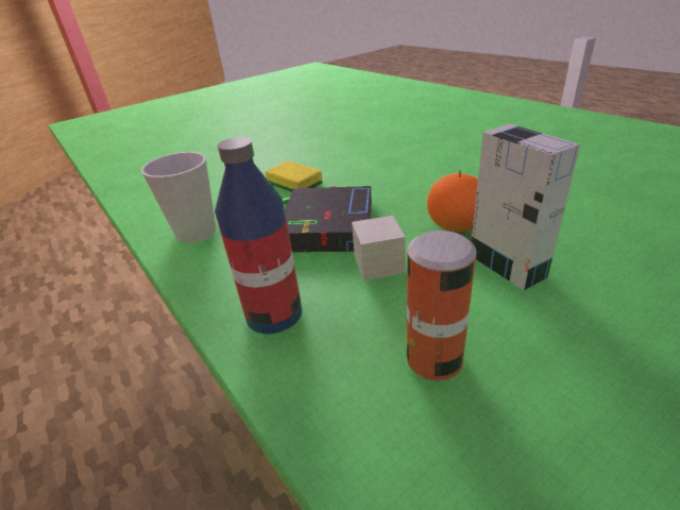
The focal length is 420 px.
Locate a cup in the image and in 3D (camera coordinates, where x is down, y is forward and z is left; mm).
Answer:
(183, 194), at (-82, 576, 213)

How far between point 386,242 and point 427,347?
163mm

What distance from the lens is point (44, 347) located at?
1543 millimetres

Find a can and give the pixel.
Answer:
[438, 303]

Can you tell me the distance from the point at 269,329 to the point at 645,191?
1.949ft

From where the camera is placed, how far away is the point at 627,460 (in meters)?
0.317

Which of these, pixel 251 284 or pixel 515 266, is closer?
pixel 251 284

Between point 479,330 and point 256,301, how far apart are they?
231 millimetres

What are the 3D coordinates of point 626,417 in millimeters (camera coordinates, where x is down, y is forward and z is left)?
(132, 345, -233)

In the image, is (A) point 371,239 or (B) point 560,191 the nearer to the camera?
(B) point 560,191

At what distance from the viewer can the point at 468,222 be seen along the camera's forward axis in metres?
0.554

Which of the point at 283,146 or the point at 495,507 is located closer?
the point at 495,507

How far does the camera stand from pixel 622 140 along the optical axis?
2.635ft

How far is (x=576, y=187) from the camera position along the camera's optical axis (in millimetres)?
668

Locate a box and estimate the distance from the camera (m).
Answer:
[521, 201], 0.439 m

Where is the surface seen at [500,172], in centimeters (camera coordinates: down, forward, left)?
(-8.7, 44.9, -17.1)

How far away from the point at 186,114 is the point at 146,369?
837 mm

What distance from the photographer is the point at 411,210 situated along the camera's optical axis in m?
0.652

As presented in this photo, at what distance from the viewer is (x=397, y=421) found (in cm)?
36.0

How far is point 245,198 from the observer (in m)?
0.376
